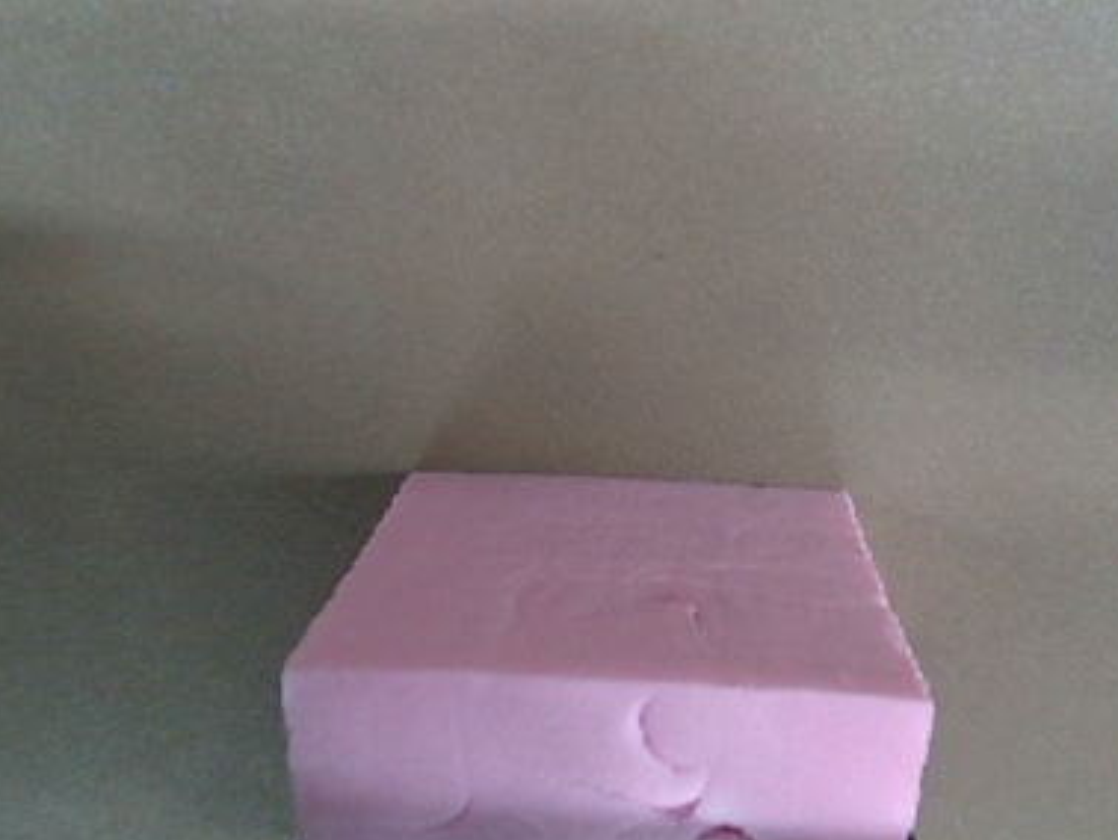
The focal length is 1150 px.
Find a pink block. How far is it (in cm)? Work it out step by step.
Pixel: (610, 717)
Endpoints: (294, 779), (918, 779)
Apparent span = 918 - 294 = 624 px
True span ≈ 6.0 cm
Distance = focal length · true span / apparent span = 1150 · 6.0 / 624 = 11.1 cm
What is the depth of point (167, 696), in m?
0.178
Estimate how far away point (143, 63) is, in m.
0.149
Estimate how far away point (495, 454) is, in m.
0.163
